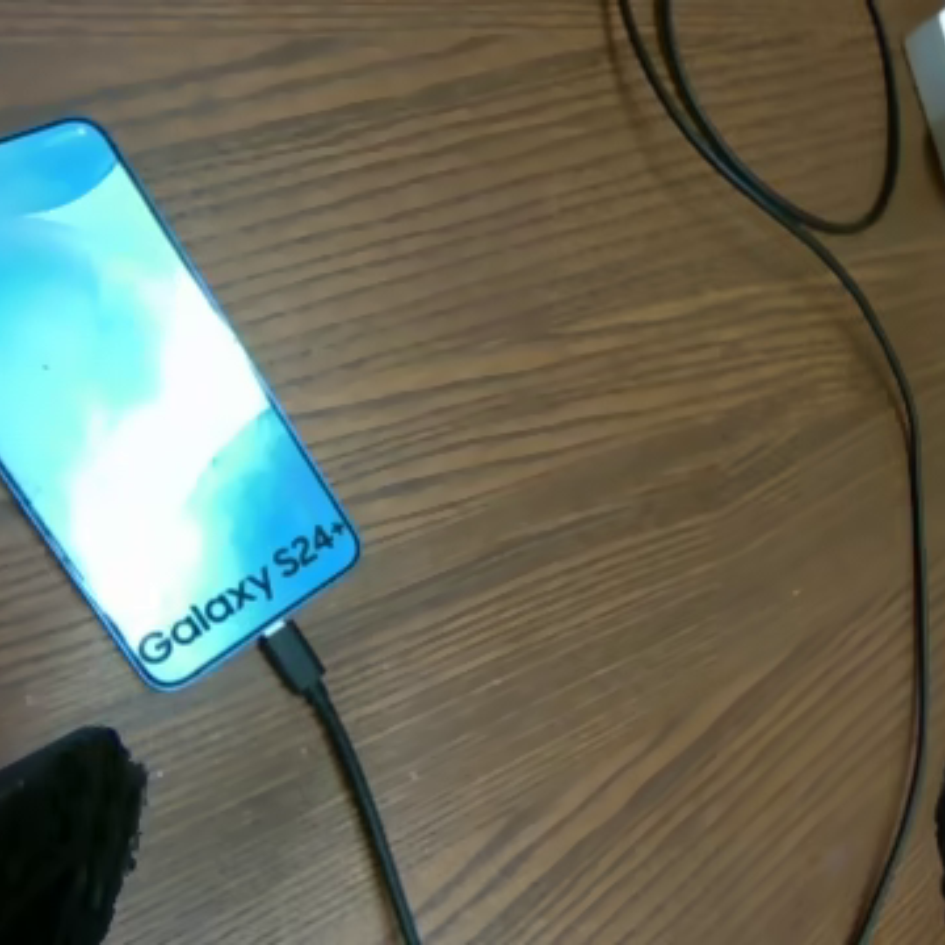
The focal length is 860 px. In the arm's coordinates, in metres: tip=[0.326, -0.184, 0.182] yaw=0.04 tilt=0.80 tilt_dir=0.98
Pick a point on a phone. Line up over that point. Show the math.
Phone: pixel (90, 395)
Spot straight below the gripper: (214, 672)
Offset right in the image ≈ -0.040 m
Offset up in the image ≈ 0.079 m
Image right, in the arm's axes = (cos(yaw), sin(yaw)) = (cos(0.04), sin(0.04)) = (0.999, 0.040)
Image up, in the arm's axes = (-sin(yaw), cos(yaw)) = (-0.040, 0.999)
Move = offset right × image right + offset up × image up = -0.040 × (0.999, 0.040) + 0.079 × (-0.040, 0.999) = (-0.043, 0.077) m
Goal = tip + move = (0.326, -0.184) + (-0.043, 0.077) = (0.283, -0.107) m
Length of the move = √((-0.043)² + 0.077²) = 0.088 m
Lined up before moving (within 0.02 m)? 0.088 ≥ 0.02, so no
